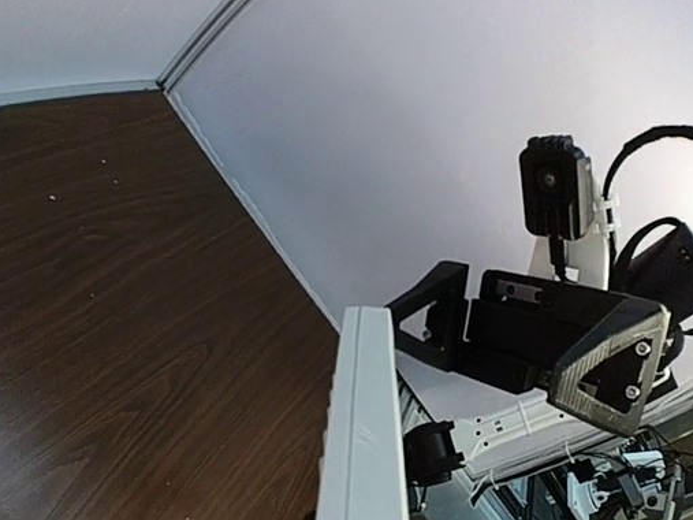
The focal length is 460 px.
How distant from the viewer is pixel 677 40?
50.7 centimetres

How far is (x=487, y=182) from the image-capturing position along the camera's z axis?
684mm

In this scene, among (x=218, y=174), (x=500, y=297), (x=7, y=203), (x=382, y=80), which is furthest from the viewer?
(x=218, y=174)

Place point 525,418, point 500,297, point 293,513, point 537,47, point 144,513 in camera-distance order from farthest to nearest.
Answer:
point 537,47, point 525,418, point 293,513, point 144,513, point 500,297

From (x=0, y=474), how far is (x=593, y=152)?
81.7 cm

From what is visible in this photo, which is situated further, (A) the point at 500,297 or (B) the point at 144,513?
(B) the point at 144,513

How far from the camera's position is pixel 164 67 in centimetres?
76.8

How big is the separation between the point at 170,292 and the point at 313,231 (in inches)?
12.41

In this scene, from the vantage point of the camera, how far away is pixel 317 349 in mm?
722

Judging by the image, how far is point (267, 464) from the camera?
1.709 ft

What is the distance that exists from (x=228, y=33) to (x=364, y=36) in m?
0.252

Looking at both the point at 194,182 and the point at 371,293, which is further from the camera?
the point at 371,293

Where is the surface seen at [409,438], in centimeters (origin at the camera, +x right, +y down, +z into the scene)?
(8.8, 25.0, 61.0)

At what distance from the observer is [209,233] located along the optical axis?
2.199 ft

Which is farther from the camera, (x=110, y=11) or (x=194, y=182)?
(x=194, y=182)

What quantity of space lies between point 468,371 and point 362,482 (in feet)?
0.682

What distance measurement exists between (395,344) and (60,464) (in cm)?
33.8

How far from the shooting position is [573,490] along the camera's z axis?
3.951ft

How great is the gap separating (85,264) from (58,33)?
32.0 cm

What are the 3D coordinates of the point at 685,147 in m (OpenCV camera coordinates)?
(0.504, -0.180, 0.548)

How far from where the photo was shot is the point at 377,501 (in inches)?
2.68

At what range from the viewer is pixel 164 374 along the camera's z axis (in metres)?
0.485

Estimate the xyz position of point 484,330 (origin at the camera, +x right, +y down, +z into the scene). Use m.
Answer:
(0.084, 0.042, 0.268)
